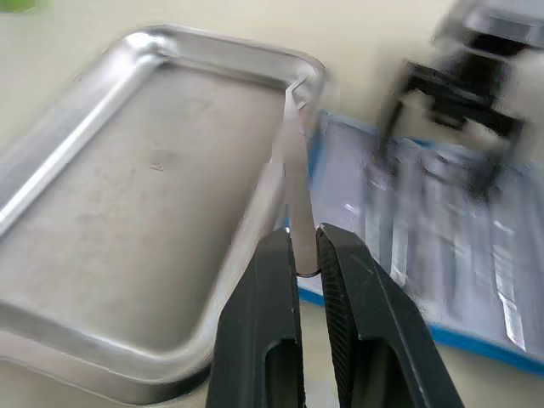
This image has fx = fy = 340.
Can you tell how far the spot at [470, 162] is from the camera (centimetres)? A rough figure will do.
Approximately 26 centimetres.
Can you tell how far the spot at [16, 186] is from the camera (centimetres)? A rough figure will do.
Approximately 24 centimetres.
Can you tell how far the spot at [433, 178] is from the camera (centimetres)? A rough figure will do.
Approximately 26 centimetres.
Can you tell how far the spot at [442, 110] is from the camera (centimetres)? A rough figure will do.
Approximately 26 centimetres.
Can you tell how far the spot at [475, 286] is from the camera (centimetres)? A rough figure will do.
Approximately 21 centimetres.
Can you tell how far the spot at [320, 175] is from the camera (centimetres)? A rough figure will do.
Approximately 26 centimetres.
